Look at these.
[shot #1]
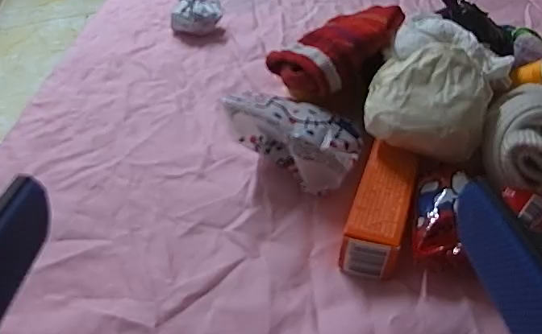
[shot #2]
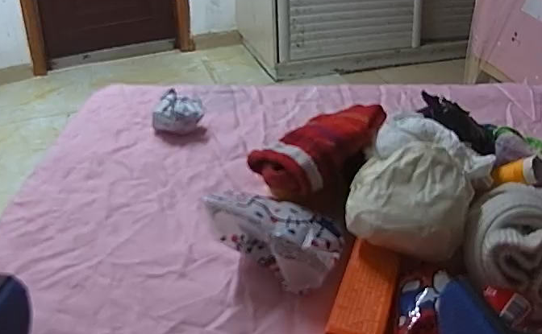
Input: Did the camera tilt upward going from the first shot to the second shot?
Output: yes
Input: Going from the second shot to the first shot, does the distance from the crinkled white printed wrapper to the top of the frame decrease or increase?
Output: decrease
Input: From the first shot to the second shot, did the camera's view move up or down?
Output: up
